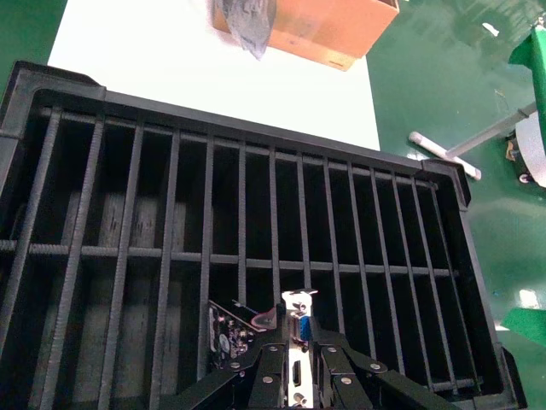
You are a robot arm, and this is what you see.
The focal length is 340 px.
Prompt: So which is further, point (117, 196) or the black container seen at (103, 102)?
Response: point (117, 196)

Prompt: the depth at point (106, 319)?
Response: ~395mm

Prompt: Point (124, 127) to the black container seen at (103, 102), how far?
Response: ~33mm

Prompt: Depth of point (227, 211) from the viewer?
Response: ~429mm

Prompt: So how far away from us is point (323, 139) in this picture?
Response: ~448mm

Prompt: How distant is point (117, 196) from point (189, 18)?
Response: ~373mm

